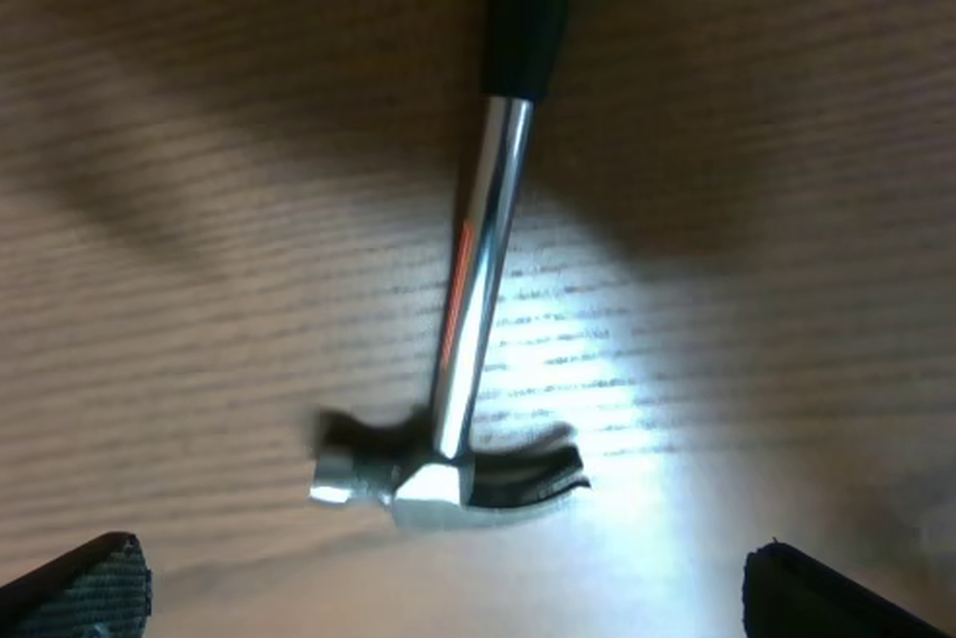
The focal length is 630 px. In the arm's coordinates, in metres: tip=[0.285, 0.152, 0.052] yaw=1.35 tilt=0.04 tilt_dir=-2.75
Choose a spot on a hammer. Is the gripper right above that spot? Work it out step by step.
Hammer: pixel (408, 466)
Where the gripper would land: (450, 396)
Gap right in the picture ~ -0.010 m
Gap up in the picture ~ -0.020 m
Picture right, in the arm's axes = (cos(yaw), sin(yaw)) = (cos(1.35), sin(1.35)) = (0.219, 0.976)
Picture up, in the arm's axes = (-sin(yaw), cos(yaw)) = (-0.976, 0.219)
Move = gap right * picture right + gap up * picture up = -0.010 * (0.219, 0.976) + (-0.020) * (-0.976, 0.219) = (0.017, -0.014) m
New position = tip + move = (0.285, 0.152) + (0.017, -0.014) = (0.302, 0.138) m
Length of the move = sqrt(0.017**2 + (-0.014)**2) = 0.022 m
Lined up (within 0.02 m)? 0.022 >= 0.02, so no
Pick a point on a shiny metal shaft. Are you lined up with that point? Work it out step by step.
Shiny metal shaft: pixel (507, 128)
Where the gripper would land: (450, 396)
Gap right in the picture ~ 0.010 m
Gap up in the picture ~ 0.059 m
Picture right, in the arm's axes = (cos(yaw), sin(yaw)) = (cos(1.35), sin(1.35)) = (0.219, 0.976)
Picture up, in the arm's axes = (-sin(yaw), cos(yaw)) = (-0.976, 0.219)
Move = gap right * picture right + gap up * picture up = 0.010 * (0.219, 0.976) + 0.059 * (-0.976, 0.219) = (-0.055, 0.023) m
New position = tip + move = (0.285, 0.152) + (-0.055, 0.023) = (0.230, 0.175) m
Length of the move = sqrt((-0.055)**2 + 0.023**2) = 0.060 m
Lined up (within 0.02 m)? 0.060 >= 0.02, so no
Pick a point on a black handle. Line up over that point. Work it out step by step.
Black handle: pixel (514, 57)
Where the gripper would land: (450, 396)
Gap right in the picture ~ 0.011 m
Gap up in the picture ~ 0.072 m
Picture right, in the arm's axes = (cos(yaw), sin(yaw)) = (cos(1.35), sin(1.35)) = (0.219, 0.976)
Picture up, in the arm's axes = (-sin(yaw), cos(yaw)) = (-0.976, 0.219)
Move = gap right * picture right + gap up * picture up = 0.011 * (0.219, 0.976) + 0.072 * (-0.976, 0.219) = (-0.068, 0.027) m
New position = tip + move = (0.285, 0.152) + (-0.068, 0.027) = (0.217, 0.179) m
Length of the move = sqrt((-0.068)**2 + 0.027**2) = 0.073 m
Already lined up (within 0.02 m)? 0.073 >= 0.02, so no
